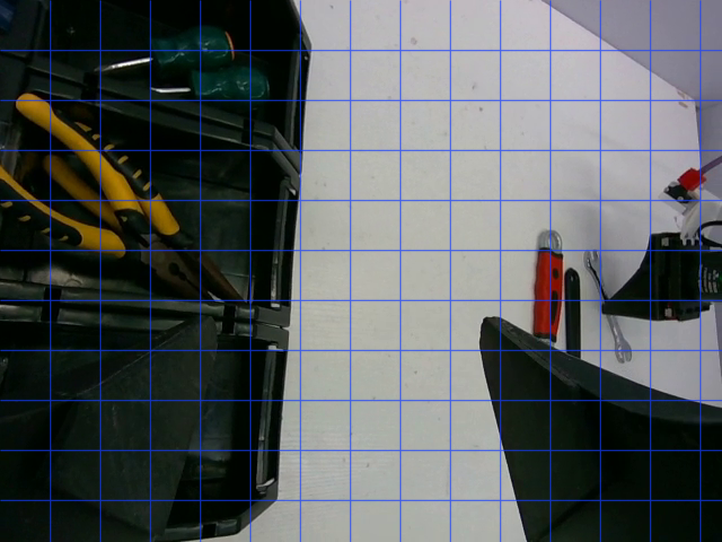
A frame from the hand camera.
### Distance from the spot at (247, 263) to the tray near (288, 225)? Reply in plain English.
A string stretched from the tray near (288, 225) to the spot at (247, 263) would measure 45 millimetres.

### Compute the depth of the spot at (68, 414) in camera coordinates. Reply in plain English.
Relative to the camera, the spot at (68, 414) sits at a depth of 77 millimetres.

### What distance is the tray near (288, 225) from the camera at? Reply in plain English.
Measured from the camera, the tray near (288, 225) is 336 millimetres away.

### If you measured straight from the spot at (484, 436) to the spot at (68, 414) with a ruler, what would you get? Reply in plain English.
As the crow flies, the spot at (484, 436) to the spot at (68, 414) is 426 millimetres.

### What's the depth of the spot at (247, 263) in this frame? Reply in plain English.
The spot at (247, 263) is at a depth of 345 millimetres.

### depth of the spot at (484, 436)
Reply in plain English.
Along the camera's viewing axis, the spot at (484, 436) is 442 millimetres out.

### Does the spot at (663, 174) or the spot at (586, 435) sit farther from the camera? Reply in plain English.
Given the spot at (663, 174) and the spot at (586, 435), the farther one from the lens is the spot at (663, 174).

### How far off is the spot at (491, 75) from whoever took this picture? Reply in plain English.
The range from the camera to the spot at (491, 75) is 523 millimetres.

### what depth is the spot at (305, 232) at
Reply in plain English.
The spot at (305, 232) is at a depth of 376 millimetres.

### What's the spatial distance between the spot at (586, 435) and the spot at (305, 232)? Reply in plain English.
The segment joining the spot at (586, 435) and the spot at (305, 232) has a length of 317 millimetres.

